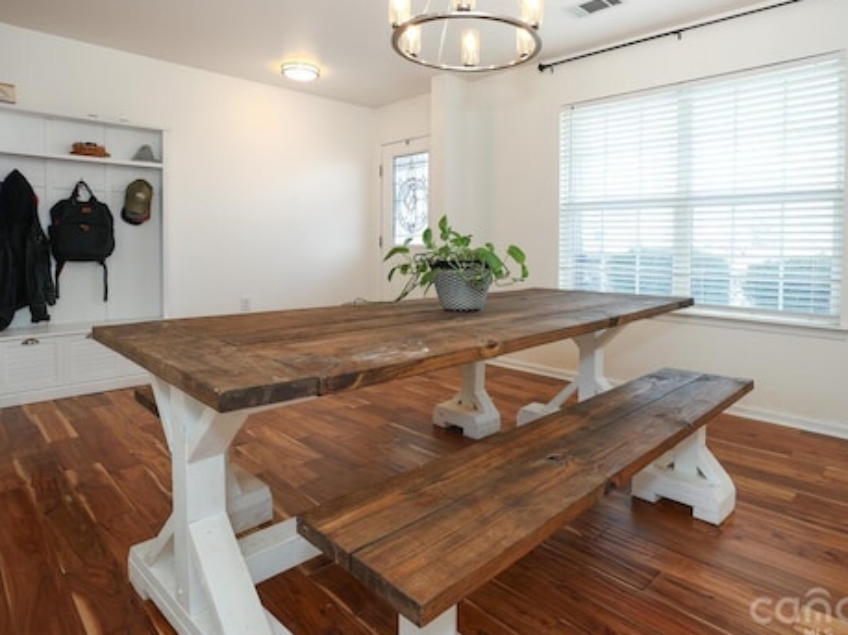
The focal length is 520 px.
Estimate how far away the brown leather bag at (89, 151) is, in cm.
358.0
